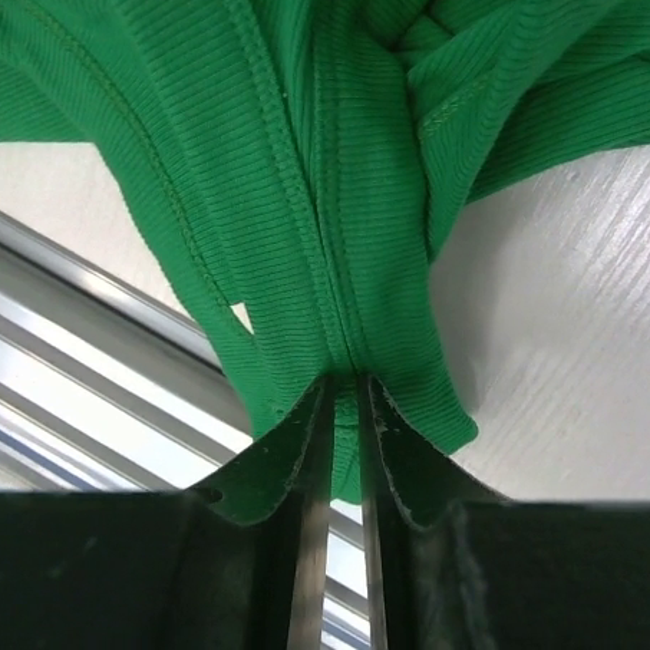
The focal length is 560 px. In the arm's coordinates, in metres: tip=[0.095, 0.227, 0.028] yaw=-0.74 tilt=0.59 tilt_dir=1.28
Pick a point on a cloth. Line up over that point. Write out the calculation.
Cloth: at (297, 119)
Spot straight below the gripper: (346, 386)
Error right in the image ≈ -0.004 m
Error up in the image ≈ 0.067 m
Image right, in the arm's axes = (cos(yaw), sin(yaw)) = (cos(-0.74), sin(-0.74)) = (0.738, -0.674)
Image up, in the arm's axes = (-sin(yaw), cos(yaw)) = (0.674, 0.738)
Move = error right * image right + error up * image up = -0.004 * (0.738, -0.674) + 0.067 * (0.674, 0.738) = (0.042, 0.052) m
Goal = tip + move = (0.095, 0.227) + (0.042, 0.052) = (0.137, 0.279) m
Distance to move = sqrt(0.042^2 + 0.052^2) = 0.067 m
Lined up before moving (within 0.02 m)? 0.067 >= 0.02, so no
